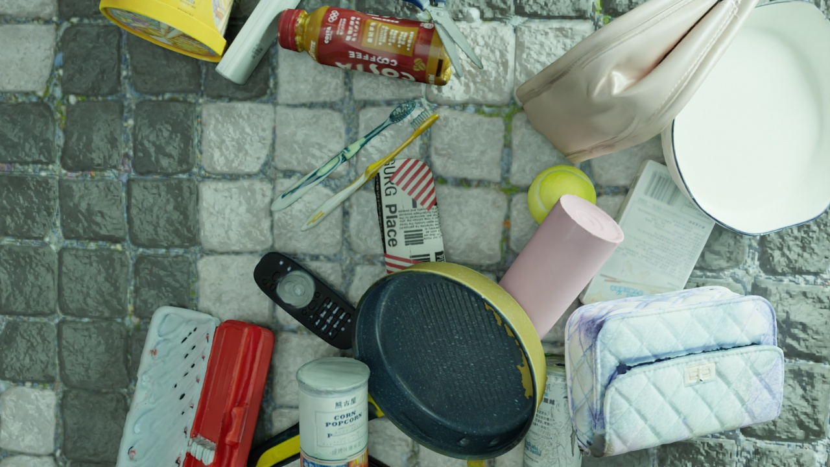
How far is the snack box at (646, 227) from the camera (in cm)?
59.4
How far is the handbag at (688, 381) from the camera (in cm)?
55.0
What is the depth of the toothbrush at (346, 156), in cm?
62.6
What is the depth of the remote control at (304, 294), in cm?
63.8
